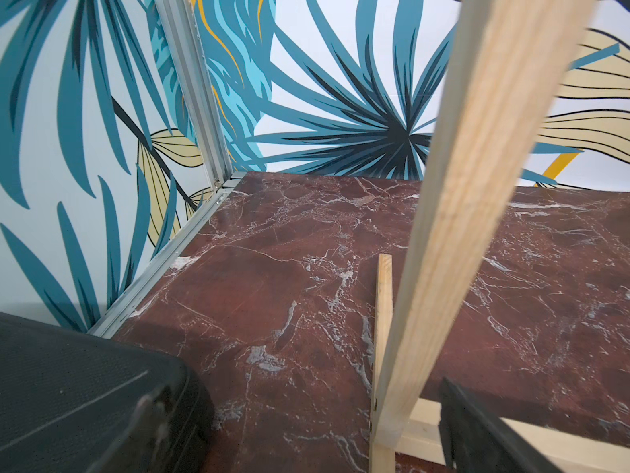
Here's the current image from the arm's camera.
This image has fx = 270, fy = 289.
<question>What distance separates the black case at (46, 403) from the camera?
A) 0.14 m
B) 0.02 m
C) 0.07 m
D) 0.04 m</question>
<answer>A</answer>
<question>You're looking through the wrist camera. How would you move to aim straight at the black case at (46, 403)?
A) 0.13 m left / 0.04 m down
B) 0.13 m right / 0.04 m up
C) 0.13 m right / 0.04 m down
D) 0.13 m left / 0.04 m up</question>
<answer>A</answer>
